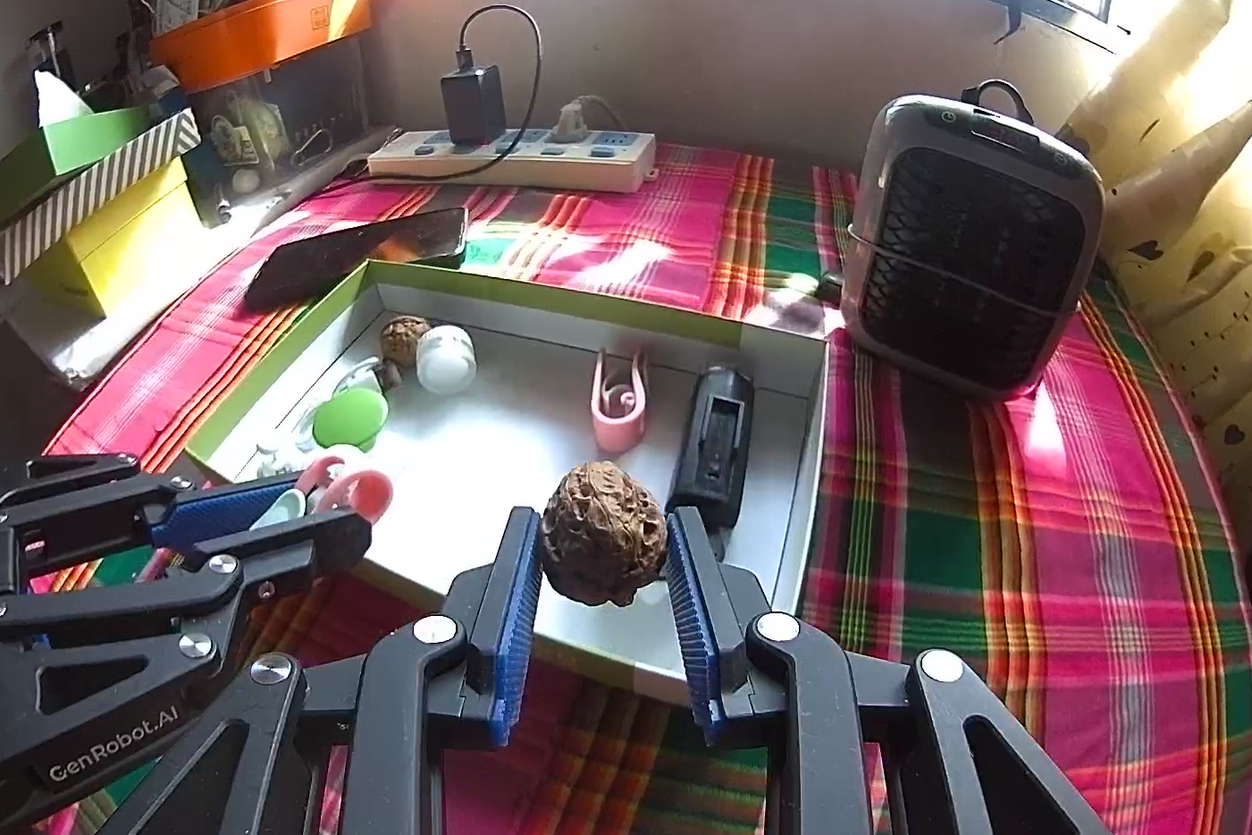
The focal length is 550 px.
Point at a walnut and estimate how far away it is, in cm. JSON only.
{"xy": [604, 529], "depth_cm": 10.2}
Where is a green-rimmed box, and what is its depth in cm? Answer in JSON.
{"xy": [466, 457], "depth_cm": 22.4}
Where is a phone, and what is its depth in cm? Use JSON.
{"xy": [301, 271], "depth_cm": 32.9}
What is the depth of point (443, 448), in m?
0.23
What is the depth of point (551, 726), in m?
0.15
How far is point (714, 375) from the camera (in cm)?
21.8
